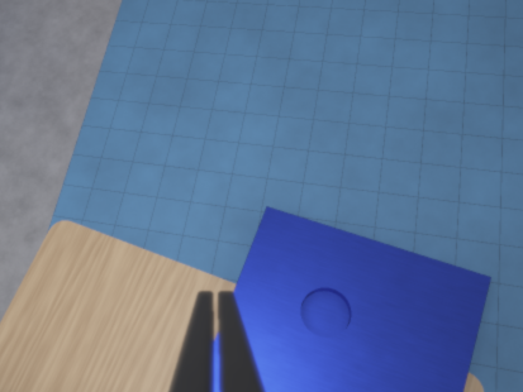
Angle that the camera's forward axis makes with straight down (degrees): 23°
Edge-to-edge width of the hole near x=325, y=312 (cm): 3.2 cm
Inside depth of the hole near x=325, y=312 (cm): 1.1 cm
